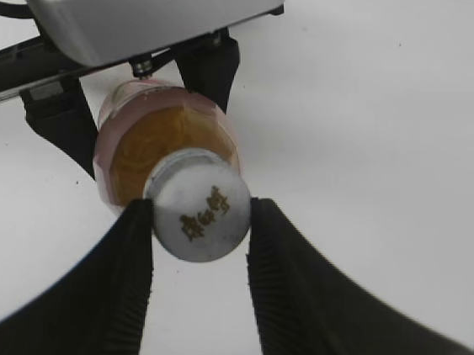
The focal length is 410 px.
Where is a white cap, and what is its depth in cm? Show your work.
Location: (201, 198)
Edge pixels: (154, 218), (247, 189)
Span in pixels = √((247 − 154)² + (218 − 189)²) = 97 px
Real span ≈ 2.4 cm
Depth = focal length × real span / span in pixels = 410 × 2.4 / 97 = 10.1 cm
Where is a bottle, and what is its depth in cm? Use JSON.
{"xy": [166, 145], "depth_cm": 12.2}
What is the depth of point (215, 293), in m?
0.361
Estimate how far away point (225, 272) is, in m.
0.357
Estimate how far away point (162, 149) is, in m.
0.122
